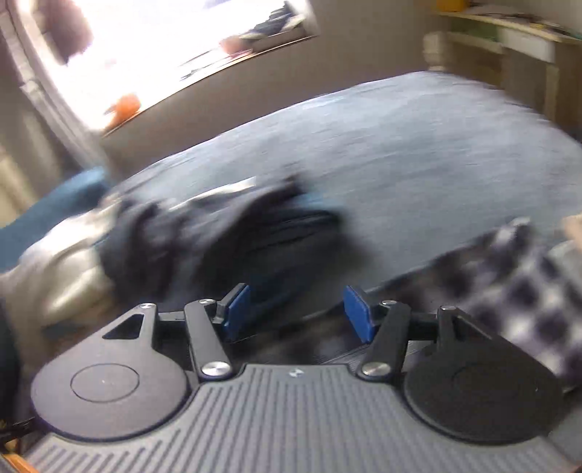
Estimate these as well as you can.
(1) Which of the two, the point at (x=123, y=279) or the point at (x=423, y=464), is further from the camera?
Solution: point at (x=123, y=279)
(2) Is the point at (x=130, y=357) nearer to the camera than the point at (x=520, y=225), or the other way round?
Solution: point at (x=130, y=357)
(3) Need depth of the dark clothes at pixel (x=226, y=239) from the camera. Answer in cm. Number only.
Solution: 29.3
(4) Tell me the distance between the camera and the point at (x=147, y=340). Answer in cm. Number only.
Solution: 6.8
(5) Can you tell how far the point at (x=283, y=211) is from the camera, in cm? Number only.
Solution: 32.2
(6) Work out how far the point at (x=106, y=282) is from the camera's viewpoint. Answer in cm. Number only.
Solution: 29.2
